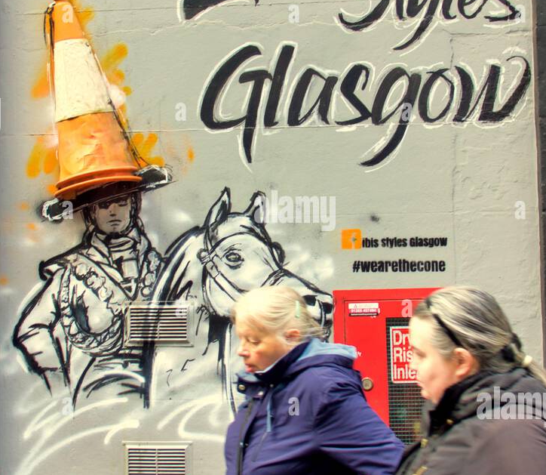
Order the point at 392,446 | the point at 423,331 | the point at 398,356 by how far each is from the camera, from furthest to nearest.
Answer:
the point at 398,356 > the point at 392,446 > the point at 423,331

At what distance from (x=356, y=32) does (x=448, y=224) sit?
57.1 inches

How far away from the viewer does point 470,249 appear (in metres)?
5.70

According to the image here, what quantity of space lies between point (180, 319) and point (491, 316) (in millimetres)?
3635

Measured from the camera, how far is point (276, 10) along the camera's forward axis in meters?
5.93

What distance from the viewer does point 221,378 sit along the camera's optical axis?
19.0ft

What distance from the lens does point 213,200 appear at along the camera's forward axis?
589cm

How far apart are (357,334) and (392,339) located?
23 centimetres

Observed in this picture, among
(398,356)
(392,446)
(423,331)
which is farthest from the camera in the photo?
(398,356)

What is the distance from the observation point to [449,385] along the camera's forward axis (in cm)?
243

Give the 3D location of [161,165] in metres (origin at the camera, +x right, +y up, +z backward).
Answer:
(-0.77, 0.49, -5.96)

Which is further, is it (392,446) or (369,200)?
(369,200)

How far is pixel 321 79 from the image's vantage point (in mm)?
5864

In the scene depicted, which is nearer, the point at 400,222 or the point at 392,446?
the point at 392,446

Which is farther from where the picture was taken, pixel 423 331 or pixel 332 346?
pixel 332 346

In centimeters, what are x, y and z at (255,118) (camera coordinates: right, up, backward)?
(-12, 81, -588)

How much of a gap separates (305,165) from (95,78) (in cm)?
157

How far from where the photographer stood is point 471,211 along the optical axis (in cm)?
571

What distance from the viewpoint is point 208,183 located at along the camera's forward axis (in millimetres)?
5900

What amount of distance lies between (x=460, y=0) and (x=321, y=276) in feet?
6.83

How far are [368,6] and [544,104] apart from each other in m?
1.36

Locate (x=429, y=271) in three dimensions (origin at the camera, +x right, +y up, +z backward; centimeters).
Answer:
(104, -23, -570)

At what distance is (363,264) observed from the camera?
5743mm
